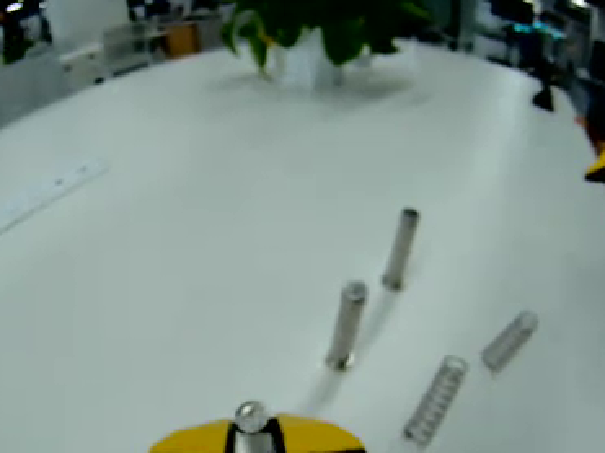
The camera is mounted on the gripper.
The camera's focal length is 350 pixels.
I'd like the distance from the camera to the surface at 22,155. roughly 17.2 inches
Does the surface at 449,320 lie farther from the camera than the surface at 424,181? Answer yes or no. no
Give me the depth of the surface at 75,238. roughly 10.3 inches
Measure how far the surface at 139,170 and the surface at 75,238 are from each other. roughly 4.9 inches
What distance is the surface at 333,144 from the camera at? roughly 16.2 inches
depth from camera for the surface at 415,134 roughly 18.0 inches
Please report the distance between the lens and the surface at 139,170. roughly 14.2 inches
